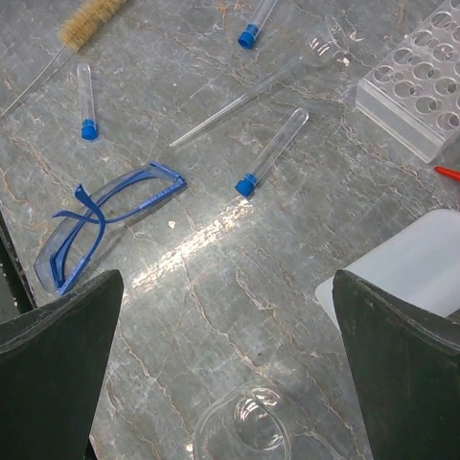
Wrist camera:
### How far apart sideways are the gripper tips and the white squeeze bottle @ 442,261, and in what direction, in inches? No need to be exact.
5 inches right, approximately.

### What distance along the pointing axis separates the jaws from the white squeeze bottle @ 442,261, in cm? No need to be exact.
About 5 centimeters, forward only.

